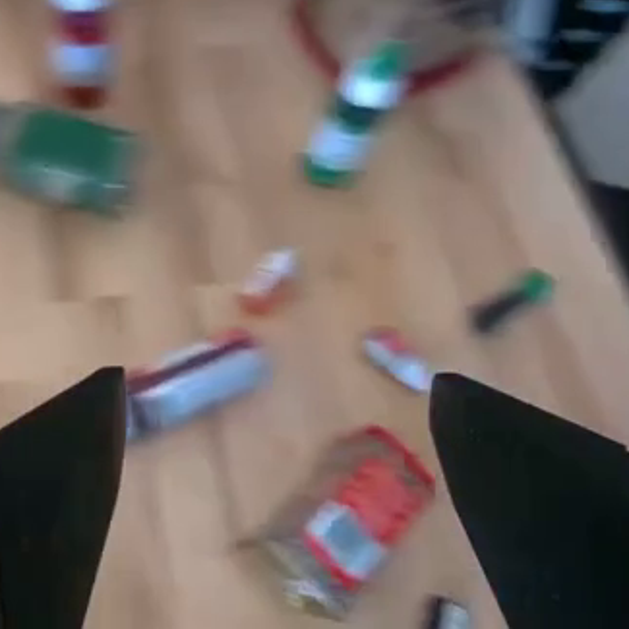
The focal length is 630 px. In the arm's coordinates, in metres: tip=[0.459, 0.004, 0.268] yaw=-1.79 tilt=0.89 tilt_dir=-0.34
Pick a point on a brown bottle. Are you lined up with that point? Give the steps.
Brown bottle: at (351, 521)
Going straight down, the gripper lands at: (176, 567)
Offset right in the picture ≈ 0.073 m
Offset up in the picture ≈ 0.013 m
Picture right, in the arm's axes = (cos(yaw), sin(yaw)) = (cos(-1.79), sin(-1.79)) = (-0.217, -0.976)
Picture up, in the arm's axes = (-sin(yaw), cos(yaw)) = (0.976, -0.217)
Move = offset right × picture right + offset up × picture up = 0.073 × (-0.217, -0.976) + 0.013 × (0.976, -0.217) = (-0.003, -0.074) m
Goal = tip + move = (0.459, 0.004) + (-0.003, -0.074) = (0.456, -0.070) m
Distance to move = √((-0.003)² + (-0.074)²) = 0.074 m
Lined up (within 0.02 m)? 0.074 ≥ 0.02, so no
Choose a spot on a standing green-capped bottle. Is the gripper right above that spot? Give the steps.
Standing green-capped bottle: at (345, 117)
Going straight down, the gripper lands at: (176, 567)
Offset right in the picture ≈ 0.088 m
Offset up in the picture ≈ 0.245 m
Picture right, in the arm's axes = (cos(yaw), sin(yaw)) = (cos(-1.79), sin(-1.79)) = (-0.217, -0.976)
Picture up, in the arm's axes = (-sin(yaw), cos(yaw)) = (0.976, -0.217)
Move = offset right × picture right + offset up × picture up = 0.088 × (-0.217, -0.976) + 0.245 × (0.976, -0.217) = (0.220, -0.139) m
Goal = tip + move = (0.459, 0.004) + (0.220, -0.139) = (0.679, -0.135) m
Distance to move = √(0.220² + (-0.139)²) = 0.260 m
Lined up (within 0.02 m)? 0.260 ≥ 0.02, so no
